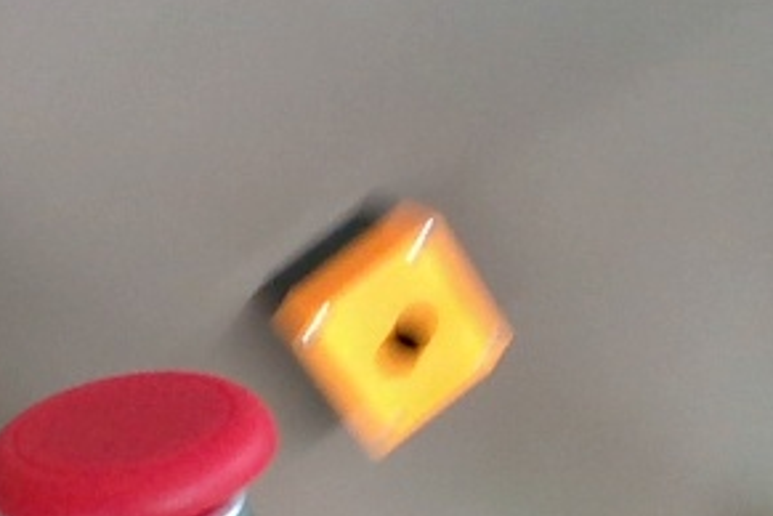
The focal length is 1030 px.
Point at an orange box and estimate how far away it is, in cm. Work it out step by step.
Pixel: (391, 323)
Opposite edges: (338, 250), (453, 397)
Size in pixels = sqrt((453 - 338)^2 + (397 - 250)^2) = 187 px
Physical size: about 8.6 cm
Depth = focal length * physical size / size in pixels = 1030 * 8.6 / 187 = 47.4 cm
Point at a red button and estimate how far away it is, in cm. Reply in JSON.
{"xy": [126, 464], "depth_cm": 13.2}
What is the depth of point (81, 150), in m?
0.457
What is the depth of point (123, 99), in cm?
45.5
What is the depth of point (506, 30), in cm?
49.7
